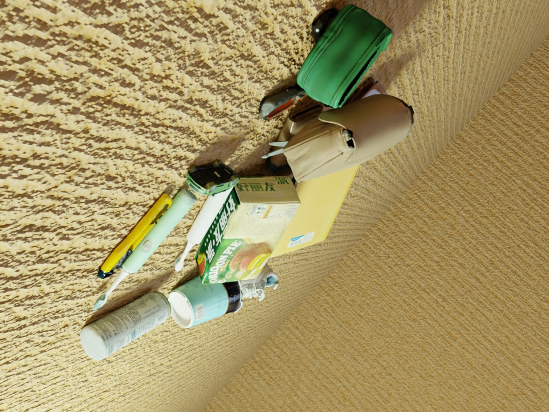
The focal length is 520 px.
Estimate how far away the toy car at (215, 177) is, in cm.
72.7
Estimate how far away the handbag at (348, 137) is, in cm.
80.9
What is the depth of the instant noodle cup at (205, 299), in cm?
105.0
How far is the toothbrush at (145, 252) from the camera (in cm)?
74.4
